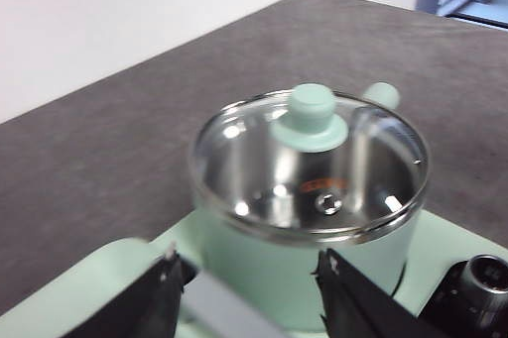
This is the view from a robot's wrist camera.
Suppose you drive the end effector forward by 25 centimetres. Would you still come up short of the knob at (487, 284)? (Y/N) N.
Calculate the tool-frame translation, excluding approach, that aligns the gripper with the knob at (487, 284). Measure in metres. The gripper should go 0.159 metres to the right and 0.118 metres down.
